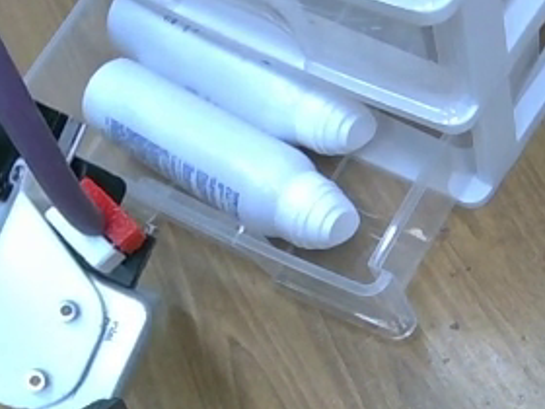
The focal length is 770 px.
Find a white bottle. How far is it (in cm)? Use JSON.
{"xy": [234, 166], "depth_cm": 34.9}
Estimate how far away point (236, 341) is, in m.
0.375
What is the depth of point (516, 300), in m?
0.351
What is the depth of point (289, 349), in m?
0.367
